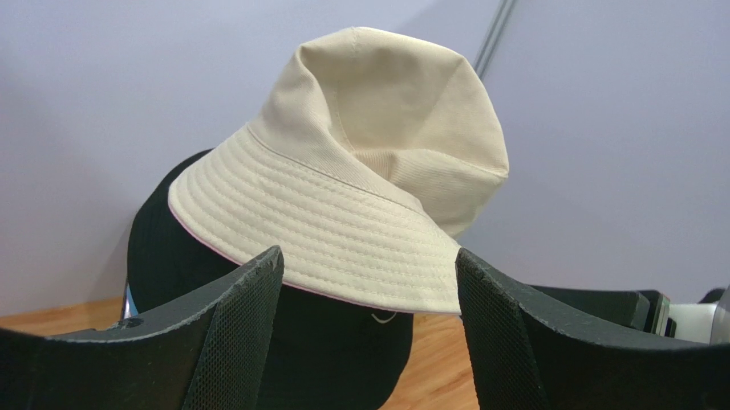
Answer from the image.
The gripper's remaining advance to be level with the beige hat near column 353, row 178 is 52 mm.
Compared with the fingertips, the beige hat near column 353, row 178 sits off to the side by 8 mm to the left.
